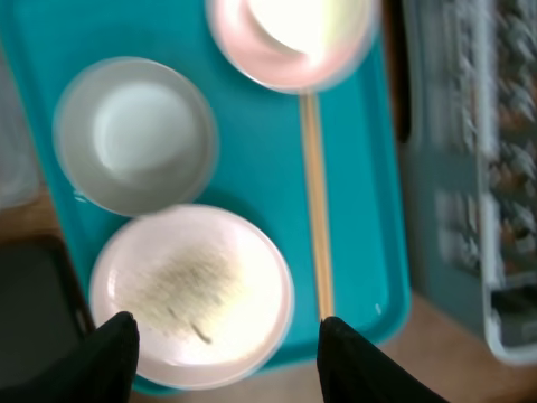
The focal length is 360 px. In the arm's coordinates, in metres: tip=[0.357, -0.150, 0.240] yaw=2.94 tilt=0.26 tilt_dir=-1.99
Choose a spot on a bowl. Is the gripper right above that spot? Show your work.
Bowl: at (191, 272)
Going straight down, the gripper lands at: (212, 186)
Error right in the picture ≈ -0.019 m
Error up in the picture ≈ -0.081 m
Picture right, in the arm's axes = (cos(yaw), sin(yaw)) = (cos(2.94), sin(2.94)) = (-0.980, 0.200)
Picture up, in the arm's axes = (-sin(yaw), cos(yaw)) = (-0.200, -0.980)
Move = error right × picture right + error up × picture up = -0.019 × (-0.980, 0.200) + (-0.081) × (-0.200, -0.980) = (0.035, 0.076) m
Goal = tip + move = (0.357, -0.150) + (0.035, 0.076) = (0.392, -0.074) m
Distance to move = √(0.035² + 0.076²) = 0.084 m
Lined up (within 0.02 m)? 0.084 ≥ 0.02, so no
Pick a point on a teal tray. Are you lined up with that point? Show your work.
Teal tray: at (60, 34)
Going straight down, the gripper lands at: (212, 186)
Error right in the picture ≈ -0.127 m
Error up in the picture ≈ 0.128 m
Picture right, in the arm's axes = (cos(yaw), sin(yaw)) = (cos(2.94), sin(2.94)) = (-0.980, 0.200)
Picture up, in the arm's axes = (-sin(yaw), cos(yaw)) = (-0.200, -0.980)
Move = error right × picture right + error up × picture up = -0.127 × (-0.980, 0.200) + 0.128 × (-0.200, -0.980) = (0.099, -0.151) m
Goal = tip + move = (0.357, -0.150) + (0.099, -0.151) = (0.456, -0.301) m
Distance to move = √(0.099² + (-0.151)²) = 0.181 m
Lined up (within 0.02 m)? 0.181 ≥ 0.02, so no
